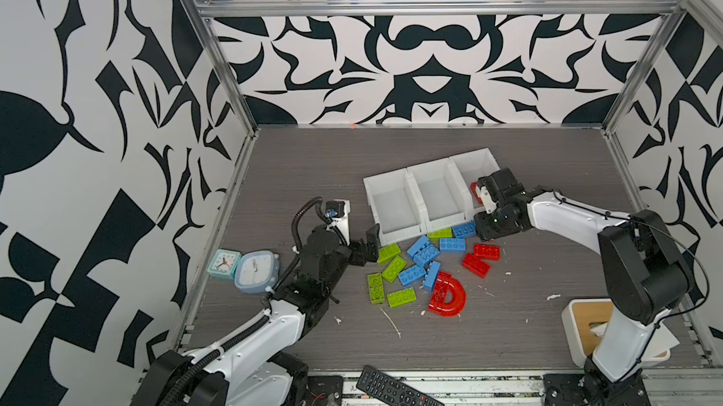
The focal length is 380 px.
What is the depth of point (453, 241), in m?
0.97
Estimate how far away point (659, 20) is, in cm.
100.1
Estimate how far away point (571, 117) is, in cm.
125.7
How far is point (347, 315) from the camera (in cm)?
86.2
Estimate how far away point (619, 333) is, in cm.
58.9
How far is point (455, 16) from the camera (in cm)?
99.5
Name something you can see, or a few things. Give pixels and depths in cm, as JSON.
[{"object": "blue lego brick", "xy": [408, 276], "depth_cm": 90.4}, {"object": "red arch lego piece", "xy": [448, 297], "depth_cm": 88.5}, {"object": "blue lego brick slim", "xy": [433, 267], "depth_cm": 90.6}, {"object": "blue lego brick large", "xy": [423, 251], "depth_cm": 93.1}, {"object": "green lego brick", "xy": [408, 295], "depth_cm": 88.1}, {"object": "green lego brick", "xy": [375, 282], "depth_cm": 89.1}]
